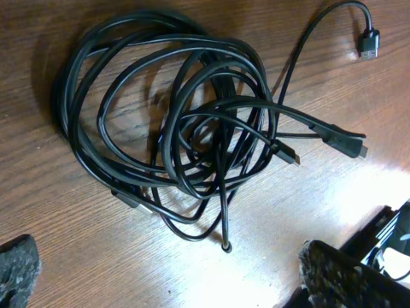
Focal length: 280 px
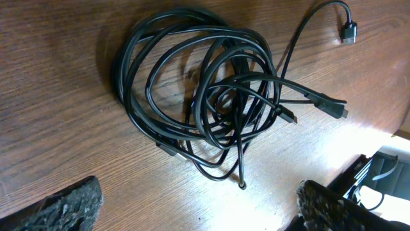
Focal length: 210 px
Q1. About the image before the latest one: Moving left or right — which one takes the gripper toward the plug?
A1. right

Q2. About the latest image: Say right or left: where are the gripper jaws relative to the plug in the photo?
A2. left

